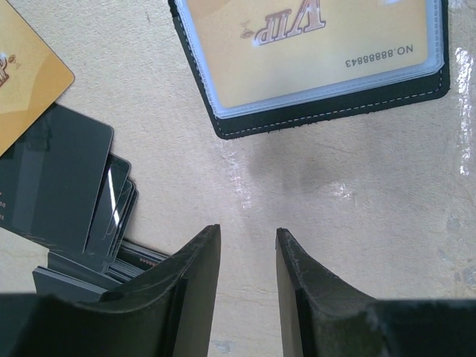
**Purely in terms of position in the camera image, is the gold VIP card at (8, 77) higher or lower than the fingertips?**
Higher.

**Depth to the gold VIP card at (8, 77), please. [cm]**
~16.6 cm.

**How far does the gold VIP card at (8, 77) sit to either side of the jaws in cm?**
12.6 cm left.

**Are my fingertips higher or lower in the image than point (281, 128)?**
Lower.

